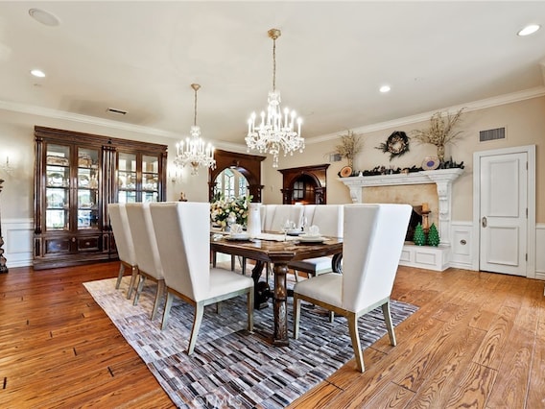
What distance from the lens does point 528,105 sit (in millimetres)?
4172

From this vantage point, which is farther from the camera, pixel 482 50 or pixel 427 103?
pixel 427 103

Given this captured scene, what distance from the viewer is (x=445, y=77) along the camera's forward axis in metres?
3.66

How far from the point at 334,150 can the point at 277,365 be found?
17.7 ft

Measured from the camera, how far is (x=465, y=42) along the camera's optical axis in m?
2.87

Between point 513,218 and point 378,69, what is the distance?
3124mm

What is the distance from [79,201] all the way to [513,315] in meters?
6.08

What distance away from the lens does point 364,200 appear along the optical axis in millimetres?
5831

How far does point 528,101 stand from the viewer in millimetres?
4168

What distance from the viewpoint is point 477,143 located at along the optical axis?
15.0 ft

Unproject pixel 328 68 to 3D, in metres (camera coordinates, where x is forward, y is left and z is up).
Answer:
(3.34, -0.68, 1.66)

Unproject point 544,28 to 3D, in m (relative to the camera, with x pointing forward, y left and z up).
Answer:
(2.69, -2.57, 1.67)

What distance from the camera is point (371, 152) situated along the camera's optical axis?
5755mm

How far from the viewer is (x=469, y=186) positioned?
466cm

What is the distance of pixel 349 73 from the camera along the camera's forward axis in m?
3.49

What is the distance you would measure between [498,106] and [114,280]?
6.32 m

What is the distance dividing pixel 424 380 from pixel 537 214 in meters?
3.88

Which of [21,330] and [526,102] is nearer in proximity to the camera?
[21,330]

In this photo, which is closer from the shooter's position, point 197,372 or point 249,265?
point 197,372

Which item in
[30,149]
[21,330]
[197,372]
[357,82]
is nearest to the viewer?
[197,372]

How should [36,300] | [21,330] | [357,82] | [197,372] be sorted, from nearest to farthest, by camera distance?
[197,372], [21,330], [36,300], [357,82]

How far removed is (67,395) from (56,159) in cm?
425

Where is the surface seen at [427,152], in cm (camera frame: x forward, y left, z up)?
(504, -280, 95)
